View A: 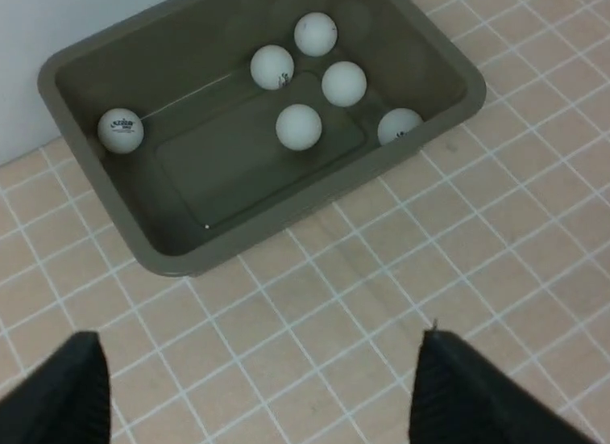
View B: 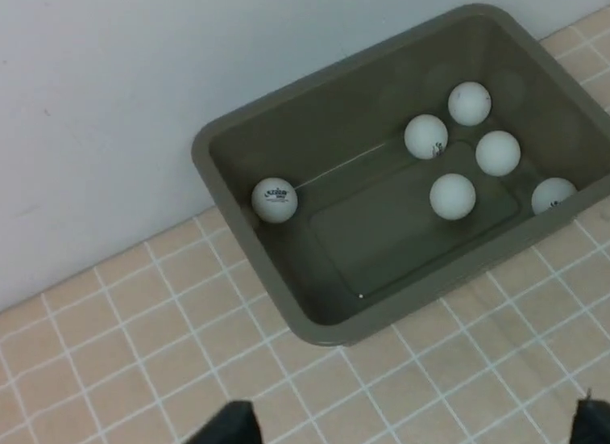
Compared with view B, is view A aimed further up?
No.

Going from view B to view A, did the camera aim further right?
Yes.

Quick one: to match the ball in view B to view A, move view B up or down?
Up.

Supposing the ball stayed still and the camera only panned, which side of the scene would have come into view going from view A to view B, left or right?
Left.

